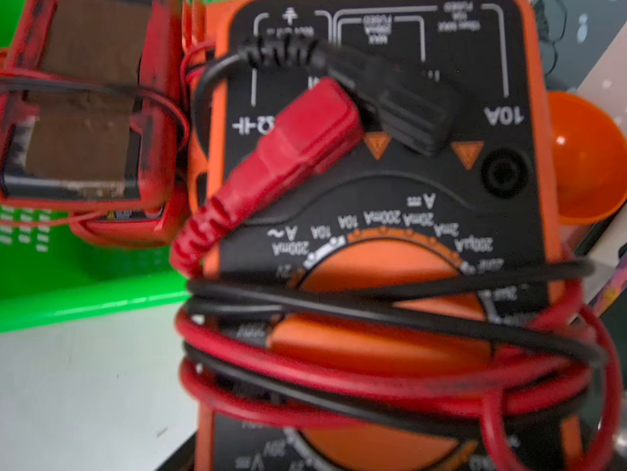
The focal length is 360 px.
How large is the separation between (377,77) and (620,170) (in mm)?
311

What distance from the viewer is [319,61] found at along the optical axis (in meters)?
0.074

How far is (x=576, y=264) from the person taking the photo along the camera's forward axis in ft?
0.195

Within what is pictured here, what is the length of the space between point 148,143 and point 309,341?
0.208 metres

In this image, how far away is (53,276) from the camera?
305 millimetres

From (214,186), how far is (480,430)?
6.7 cm

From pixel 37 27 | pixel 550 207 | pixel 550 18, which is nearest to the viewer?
pixel 550 207

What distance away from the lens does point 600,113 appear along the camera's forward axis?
0.267 meters

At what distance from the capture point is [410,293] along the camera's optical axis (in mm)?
64

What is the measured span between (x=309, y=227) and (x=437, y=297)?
2.8cm

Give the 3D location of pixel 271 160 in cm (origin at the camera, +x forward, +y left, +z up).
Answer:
(7.0, 0.7, 1.3)

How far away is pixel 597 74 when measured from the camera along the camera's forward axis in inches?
12.78

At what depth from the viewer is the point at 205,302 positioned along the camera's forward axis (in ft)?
0.244

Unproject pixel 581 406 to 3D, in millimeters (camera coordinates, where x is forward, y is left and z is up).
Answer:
(57, -48, -29)

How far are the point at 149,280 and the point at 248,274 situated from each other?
16.7cm

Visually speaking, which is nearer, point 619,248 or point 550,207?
point 550,207

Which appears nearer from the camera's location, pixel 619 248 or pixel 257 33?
pixel 257 33

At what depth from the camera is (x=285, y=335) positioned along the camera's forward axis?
0.229 ft

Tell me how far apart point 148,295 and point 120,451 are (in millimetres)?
140

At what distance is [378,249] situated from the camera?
0.071 m

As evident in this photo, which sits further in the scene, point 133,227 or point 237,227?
point 133,227

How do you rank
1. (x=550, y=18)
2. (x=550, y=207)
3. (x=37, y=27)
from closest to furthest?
1. (x=550, y=207)
2. (x=37, y=27)
3. (x=550, y=18)

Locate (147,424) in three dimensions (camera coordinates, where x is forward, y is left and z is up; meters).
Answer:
(0.295, 0.115, -0.127)
